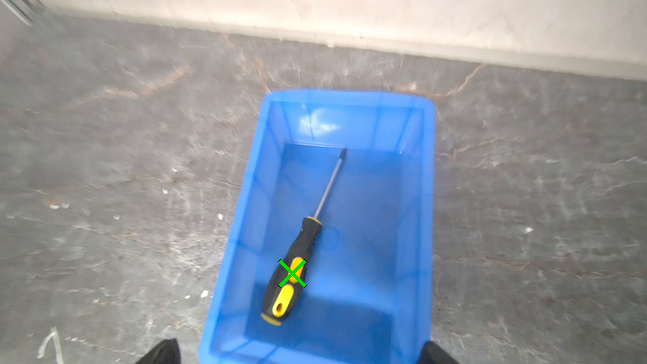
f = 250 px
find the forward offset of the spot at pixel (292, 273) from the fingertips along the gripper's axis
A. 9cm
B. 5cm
A
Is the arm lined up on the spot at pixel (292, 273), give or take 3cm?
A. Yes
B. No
B
